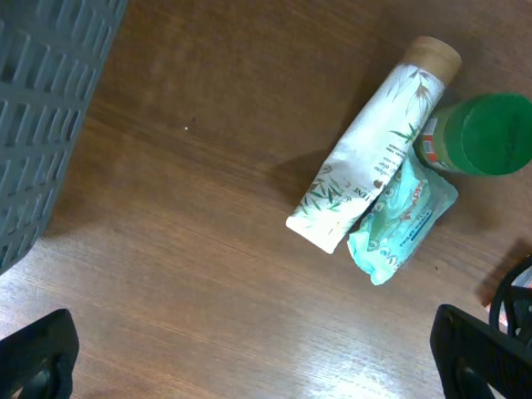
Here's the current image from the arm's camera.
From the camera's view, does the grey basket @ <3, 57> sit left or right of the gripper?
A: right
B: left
B: left
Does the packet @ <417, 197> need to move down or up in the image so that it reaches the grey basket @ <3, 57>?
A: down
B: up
B: up
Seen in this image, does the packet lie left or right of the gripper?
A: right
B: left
A: right
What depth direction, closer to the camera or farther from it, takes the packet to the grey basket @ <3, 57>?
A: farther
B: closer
B: closer
